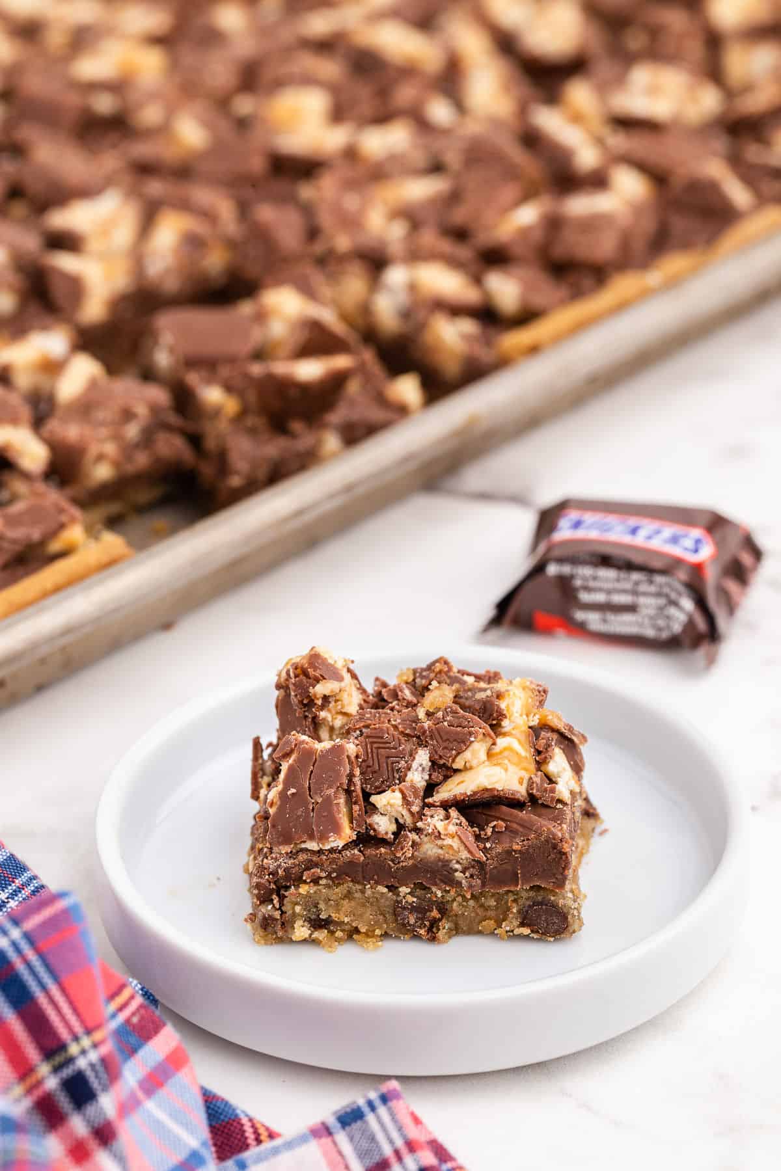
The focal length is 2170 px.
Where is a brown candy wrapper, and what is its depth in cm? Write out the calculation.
Position in the image: (632, 575)
Edges: (501, 598), (754, 570)
Size in the image = sqrt((754 - 501)^2 + (598 - 570)^2) = 255 px
Actual size: about 5.0 cm
Distance from the camera = focal length * actual size / size in the image = 2170 * 5.0 / 255 = 42.5 cm
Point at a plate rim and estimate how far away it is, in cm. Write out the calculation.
Position in the image: (409, 998)
Edges: (99, 853), (746, 838)
Size in the image = sqrt((746 - 99)^2 + (853 - 838)^2) = 647 px
Actual size: about 10.0 cm
Distance from the camera = focal length * actual size / size in the image = 2170 * 10.0 / 647 = 33.5 cm
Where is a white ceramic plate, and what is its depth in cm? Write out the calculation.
Position in the image: (416, 980)
Edges: (102, 905), (739, 887)
Size in the image = sqrt((739 - 102)^2 + (905 - 887)^2) = 637 px
Actual size: about 10.0 cm
Distance from the camera = focal length * actual size / size in the image = 2170 * 10.0 / 637 = 34.1 cm
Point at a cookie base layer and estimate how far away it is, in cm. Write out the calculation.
Position in the image: (426, 911)
Edges: (250, 922), (581, 897)
Size in the image = sqrt((581 - 250)^2 + (922 - 897)^2) = 332 px
Actual size: about 5.2 cm
Distance from the camera = focal length * actual size / size in the image = 2170 * 5.2 / 332 = 34.0 cm
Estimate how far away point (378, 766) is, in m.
0.340
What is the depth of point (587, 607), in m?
0.428
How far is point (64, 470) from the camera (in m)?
0.468
